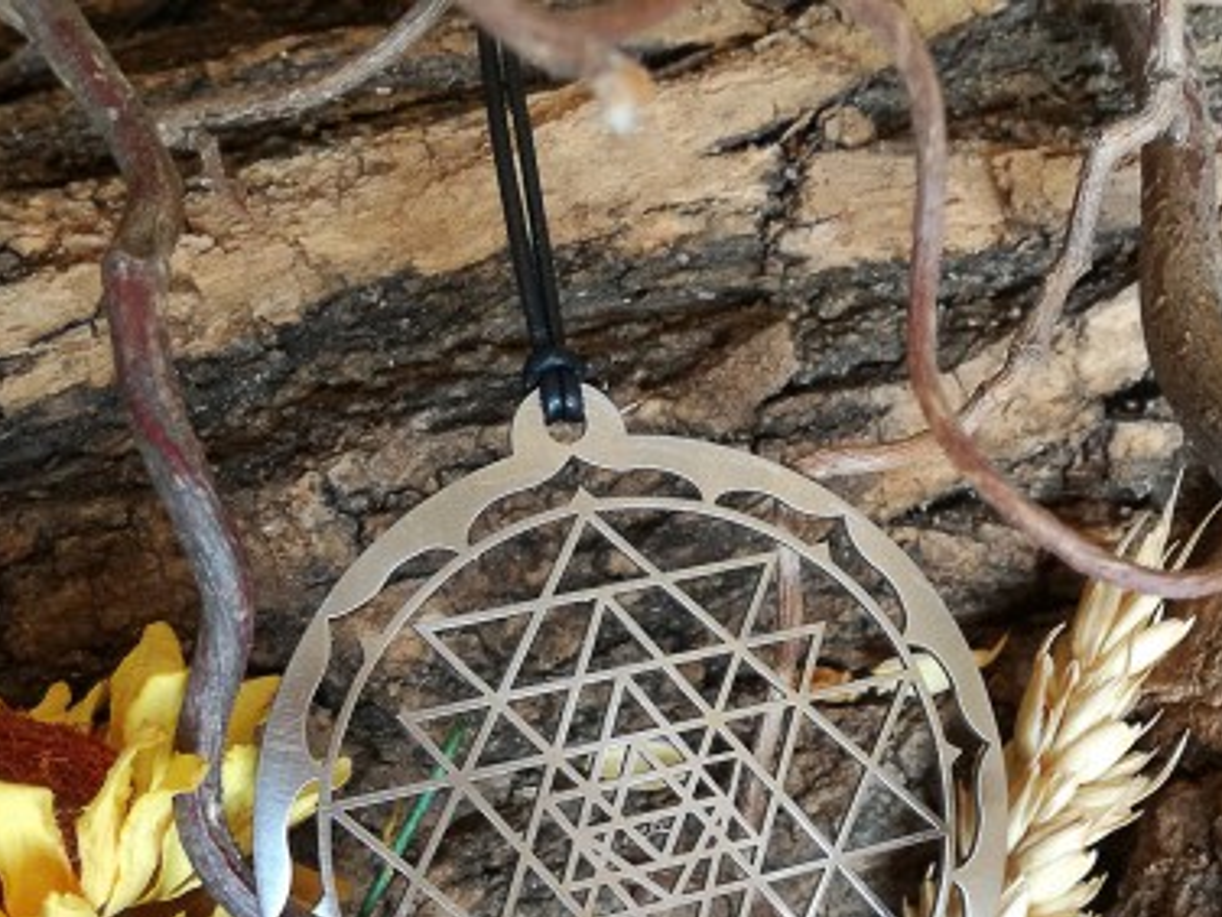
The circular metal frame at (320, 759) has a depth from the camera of 19.9 centimetres.
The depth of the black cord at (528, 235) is 19.6 centimetres.
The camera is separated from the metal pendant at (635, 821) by 19.2 centimetres.
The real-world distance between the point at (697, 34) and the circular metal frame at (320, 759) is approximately 5.6 centimetres.
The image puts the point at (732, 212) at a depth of 21.3 centimetres.
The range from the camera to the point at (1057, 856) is 20.2 centimetres.
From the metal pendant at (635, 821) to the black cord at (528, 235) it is 3.6 centimetres.
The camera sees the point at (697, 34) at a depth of 21.5 centimetres.
